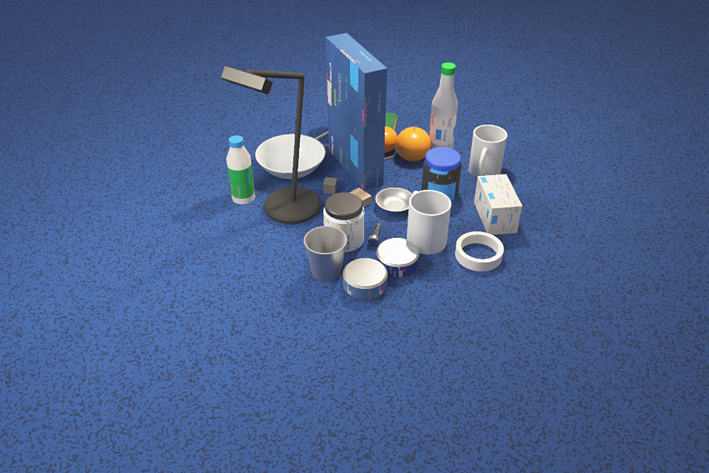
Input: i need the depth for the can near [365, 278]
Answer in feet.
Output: 4.1
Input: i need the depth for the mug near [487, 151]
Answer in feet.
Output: 5.0
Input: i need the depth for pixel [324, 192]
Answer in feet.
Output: 5.0
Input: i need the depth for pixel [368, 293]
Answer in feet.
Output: 4.1
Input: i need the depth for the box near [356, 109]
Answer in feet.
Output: 4.7
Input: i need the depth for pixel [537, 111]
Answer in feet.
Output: 5.9
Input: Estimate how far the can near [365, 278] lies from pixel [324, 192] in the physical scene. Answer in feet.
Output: 1.1
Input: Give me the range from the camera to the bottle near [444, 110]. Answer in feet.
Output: 5.1
